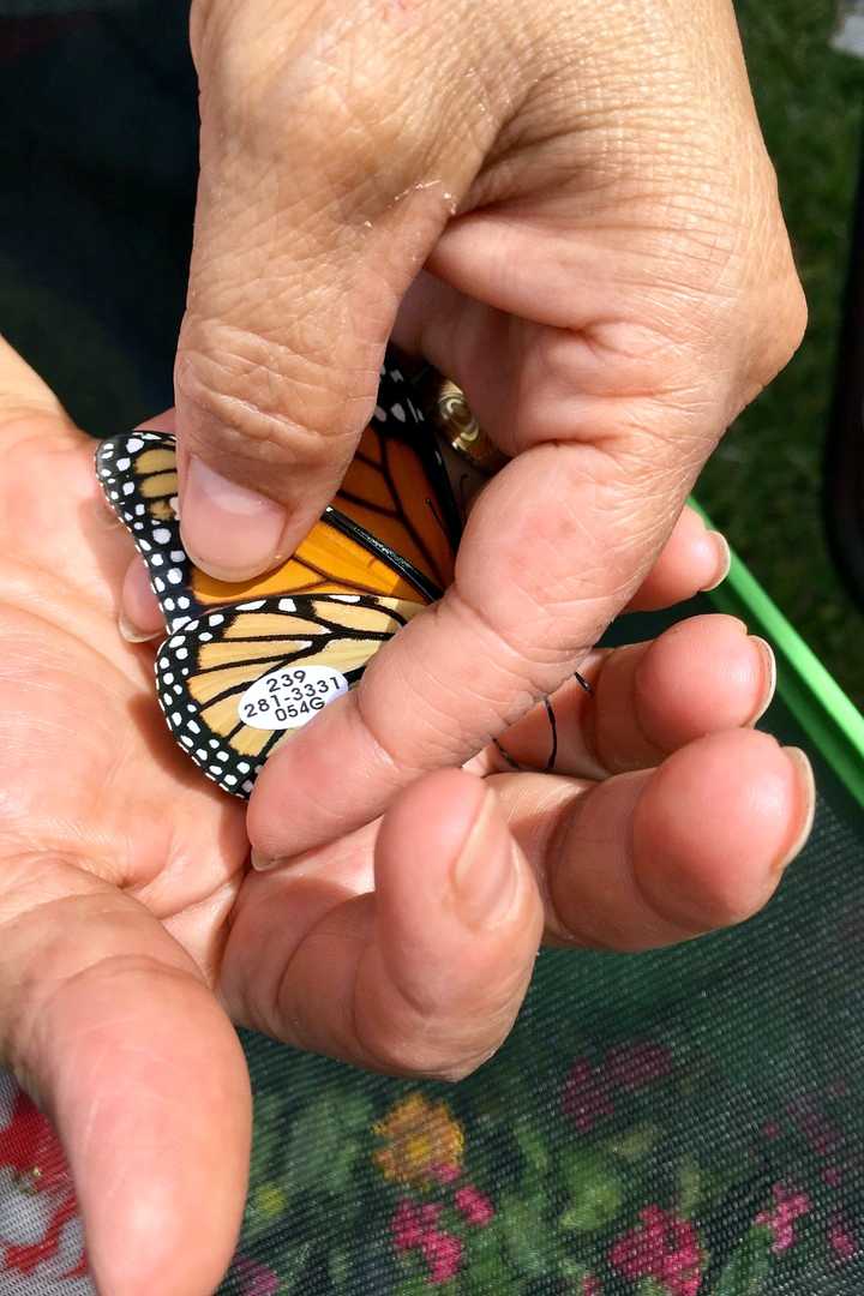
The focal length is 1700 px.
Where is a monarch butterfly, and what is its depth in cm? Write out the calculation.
Location: (294, 603)
Edge pixels: (162, 708), (457, 432)
Size in pixels = √((457 - 162)² + (708 - 432)²) = 404 px
True size ≈ 3.3 cm
Depth = focal length × true size / size in pixels = 1700 × 3.3 / 404 = 13.9 cm
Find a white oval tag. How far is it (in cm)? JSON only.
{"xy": [291, 696], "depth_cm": 13.7}
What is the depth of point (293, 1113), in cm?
14.8
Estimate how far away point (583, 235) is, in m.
0.125
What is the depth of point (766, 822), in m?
0.115
